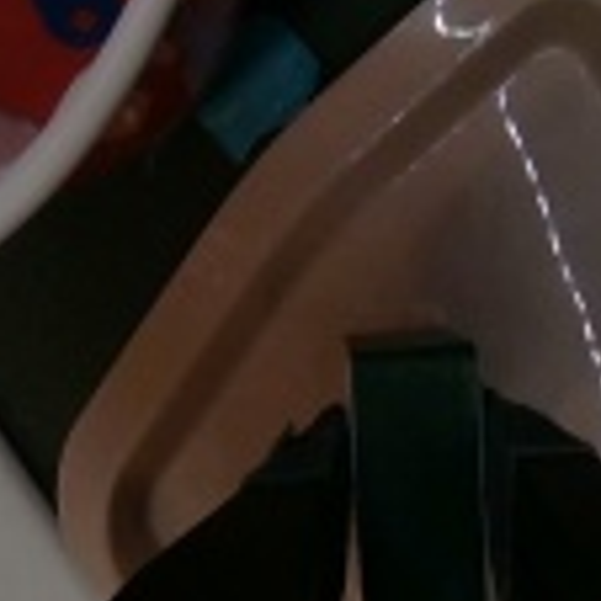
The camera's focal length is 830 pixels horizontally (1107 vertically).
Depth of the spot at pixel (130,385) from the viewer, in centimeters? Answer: 17.9
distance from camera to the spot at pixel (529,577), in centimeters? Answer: 11.2
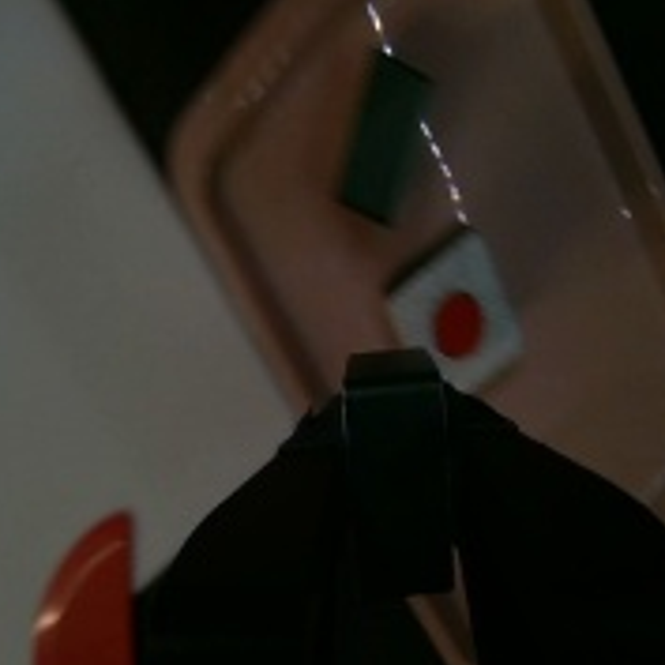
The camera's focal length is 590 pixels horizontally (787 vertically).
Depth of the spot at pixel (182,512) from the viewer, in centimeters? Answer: 24.8
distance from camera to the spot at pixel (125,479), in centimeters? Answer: 24.4
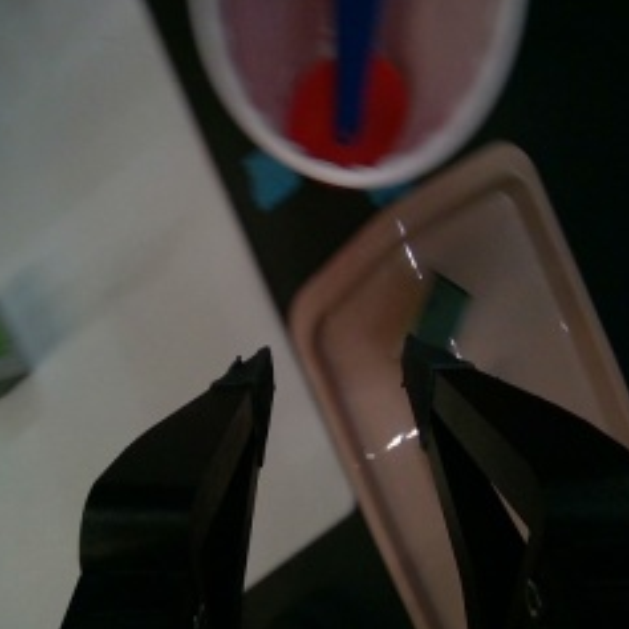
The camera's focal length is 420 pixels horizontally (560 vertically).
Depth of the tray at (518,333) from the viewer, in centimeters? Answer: 24.5
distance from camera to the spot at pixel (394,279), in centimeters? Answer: 24.3
